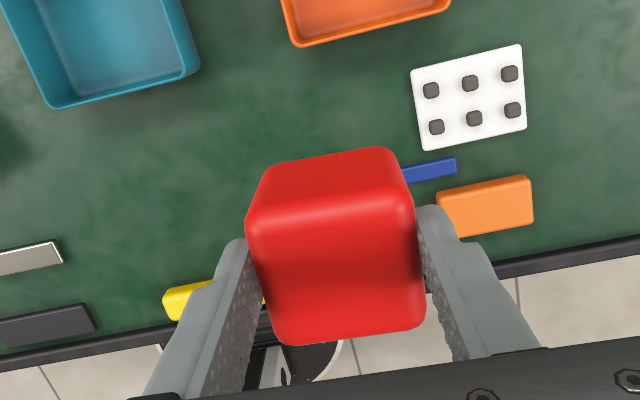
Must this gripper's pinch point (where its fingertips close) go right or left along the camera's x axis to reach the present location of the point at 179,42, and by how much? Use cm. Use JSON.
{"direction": "left", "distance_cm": 12.2}

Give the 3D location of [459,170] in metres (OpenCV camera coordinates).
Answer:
(0.141, -0.030, 0.459)

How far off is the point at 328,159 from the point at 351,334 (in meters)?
0.065

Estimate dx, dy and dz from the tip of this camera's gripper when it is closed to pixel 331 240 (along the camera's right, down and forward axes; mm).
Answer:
(-2, -4, -21)

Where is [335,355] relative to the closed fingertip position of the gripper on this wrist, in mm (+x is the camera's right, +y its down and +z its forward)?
(40, 445, 1190)

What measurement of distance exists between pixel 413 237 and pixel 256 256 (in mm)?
51

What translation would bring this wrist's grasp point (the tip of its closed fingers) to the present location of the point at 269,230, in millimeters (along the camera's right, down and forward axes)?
(-22, -7, -22)

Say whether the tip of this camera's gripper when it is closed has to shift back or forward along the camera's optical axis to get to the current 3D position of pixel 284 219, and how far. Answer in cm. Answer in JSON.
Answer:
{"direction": "back", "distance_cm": 2.2}

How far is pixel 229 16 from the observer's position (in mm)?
409

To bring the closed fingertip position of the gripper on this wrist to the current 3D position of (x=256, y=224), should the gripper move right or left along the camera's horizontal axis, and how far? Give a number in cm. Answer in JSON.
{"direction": "left", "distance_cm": 2.6}

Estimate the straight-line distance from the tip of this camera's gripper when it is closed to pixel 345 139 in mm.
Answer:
297

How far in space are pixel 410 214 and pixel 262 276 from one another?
5.2 centimetres

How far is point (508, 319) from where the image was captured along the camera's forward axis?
0.097 metres

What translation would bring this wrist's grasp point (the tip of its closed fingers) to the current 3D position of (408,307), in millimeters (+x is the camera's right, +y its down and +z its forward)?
(23, 19, -12)

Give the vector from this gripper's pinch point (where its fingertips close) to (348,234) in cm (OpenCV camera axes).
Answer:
(0.3, -0.6, -2.2)

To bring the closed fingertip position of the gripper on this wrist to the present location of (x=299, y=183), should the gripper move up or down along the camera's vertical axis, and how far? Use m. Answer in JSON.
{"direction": "up", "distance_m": 0.022}

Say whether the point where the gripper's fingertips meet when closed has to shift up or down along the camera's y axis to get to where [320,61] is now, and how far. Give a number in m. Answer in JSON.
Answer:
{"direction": "up", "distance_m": 0.145}

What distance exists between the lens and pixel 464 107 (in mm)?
427

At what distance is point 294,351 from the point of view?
135.2 centimetres

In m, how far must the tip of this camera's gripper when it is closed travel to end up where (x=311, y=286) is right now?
0.021
